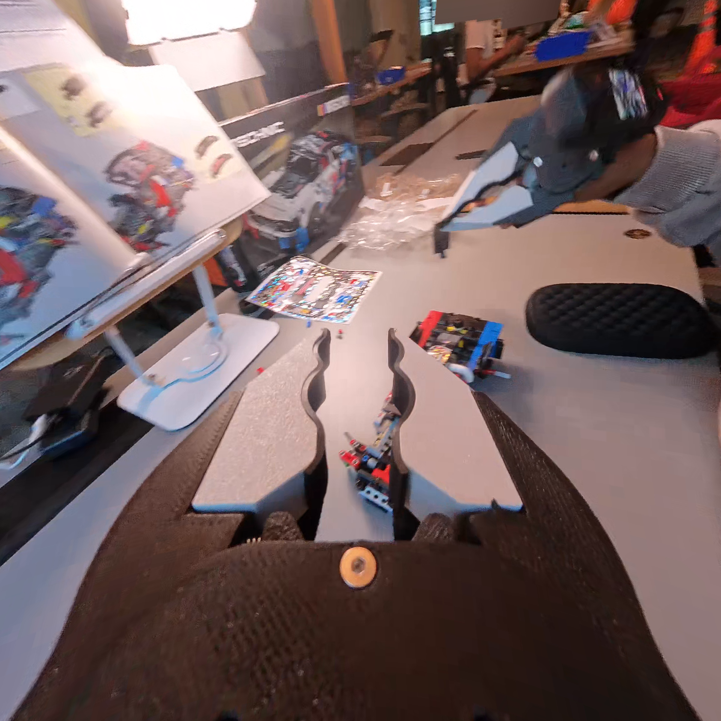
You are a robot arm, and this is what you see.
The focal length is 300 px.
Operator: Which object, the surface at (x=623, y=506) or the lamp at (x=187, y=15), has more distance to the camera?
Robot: The lamp at (x=187, y=15)
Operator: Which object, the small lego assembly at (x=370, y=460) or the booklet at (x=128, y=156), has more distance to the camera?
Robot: The booklet
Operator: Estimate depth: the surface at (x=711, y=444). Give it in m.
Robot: 0.268 m
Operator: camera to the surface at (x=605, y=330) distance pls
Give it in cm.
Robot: 35.4 cm
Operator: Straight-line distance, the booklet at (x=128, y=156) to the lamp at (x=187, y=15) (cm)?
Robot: 33.4 cm
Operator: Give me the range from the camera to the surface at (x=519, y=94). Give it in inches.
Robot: 90.1 in
